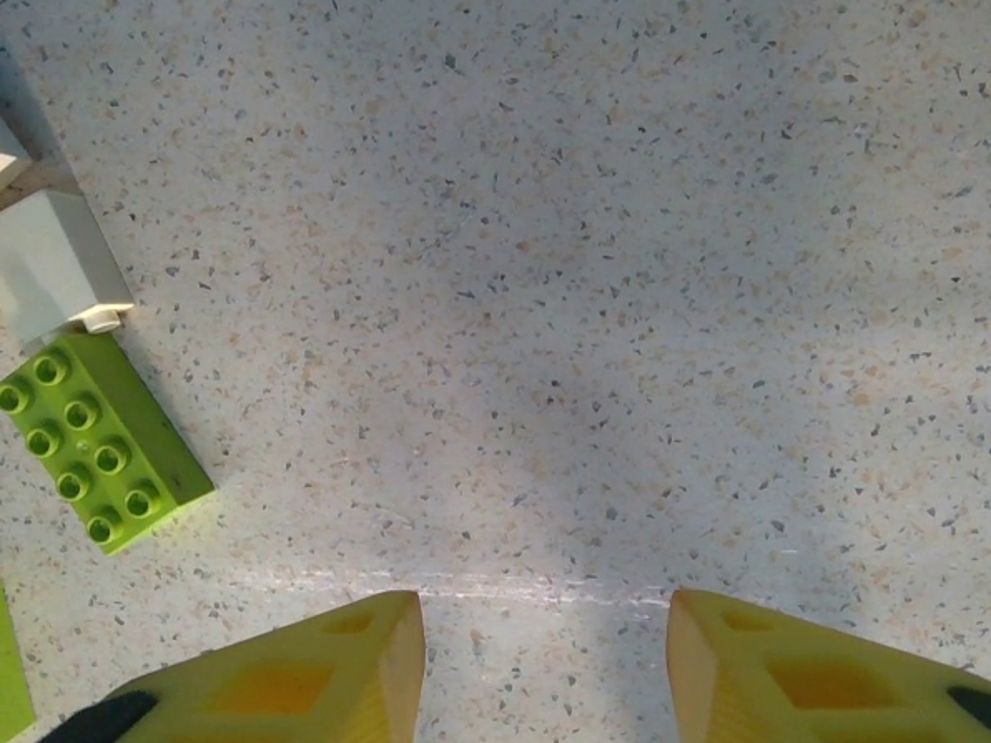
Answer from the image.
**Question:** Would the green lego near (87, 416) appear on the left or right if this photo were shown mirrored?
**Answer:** right

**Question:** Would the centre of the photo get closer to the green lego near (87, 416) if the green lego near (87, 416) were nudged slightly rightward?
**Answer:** yes

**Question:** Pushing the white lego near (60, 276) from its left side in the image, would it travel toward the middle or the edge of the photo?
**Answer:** the middle

